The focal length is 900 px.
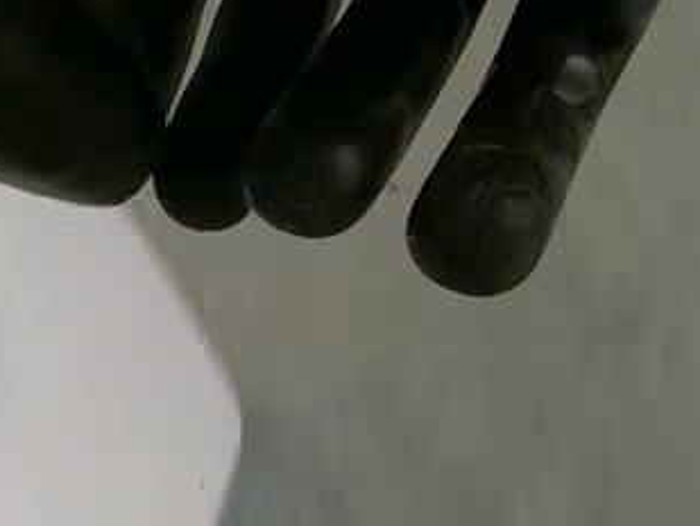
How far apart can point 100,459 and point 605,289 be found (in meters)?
0.362

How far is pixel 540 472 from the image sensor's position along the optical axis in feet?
2.228

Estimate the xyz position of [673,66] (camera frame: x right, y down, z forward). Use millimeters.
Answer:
(194, -119, 591)

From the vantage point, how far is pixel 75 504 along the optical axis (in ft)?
1.335

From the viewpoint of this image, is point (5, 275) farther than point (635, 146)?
No

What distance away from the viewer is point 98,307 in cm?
52.1

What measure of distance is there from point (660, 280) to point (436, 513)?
0.767ft

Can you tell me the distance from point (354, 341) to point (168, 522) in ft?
0.720

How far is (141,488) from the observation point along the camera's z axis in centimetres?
47.5

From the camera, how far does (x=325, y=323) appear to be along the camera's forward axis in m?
0.657

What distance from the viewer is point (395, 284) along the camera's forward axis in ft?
2.115

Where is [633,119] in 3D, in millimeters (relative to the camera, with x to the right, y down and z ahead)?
(174, -90, 602)

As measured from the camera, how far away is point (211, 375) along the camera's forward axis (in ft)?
2.096

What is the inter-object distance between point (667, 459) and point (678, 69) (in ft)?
0.886

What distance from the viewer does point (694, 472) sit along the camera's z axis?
2.203 feet

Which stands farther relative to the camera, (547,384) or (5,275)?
(547,384)

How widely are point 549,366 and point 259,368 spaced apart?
20.6 centimetres

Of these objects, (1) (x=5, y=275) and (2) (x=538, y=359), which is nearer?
(1) (x=5, y=275)

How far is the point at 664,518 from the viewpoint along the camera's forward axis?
2.241 ft

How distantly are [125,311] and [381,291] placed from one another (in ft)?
0.617

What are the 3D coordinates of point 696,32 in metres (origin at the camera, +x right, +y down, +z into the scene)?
(0.205, -0.138, 0.585)
